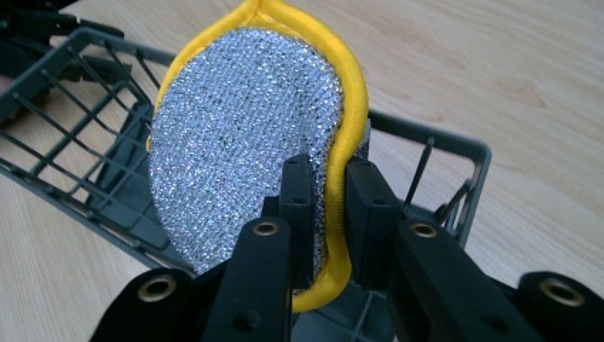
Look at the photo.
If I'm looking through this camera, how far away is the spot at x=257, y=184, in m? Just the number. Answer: 0.102
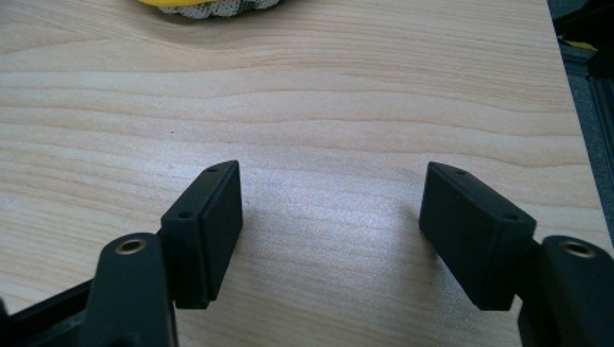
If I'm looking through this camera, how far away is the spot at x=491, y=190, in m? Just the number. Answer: 0.075
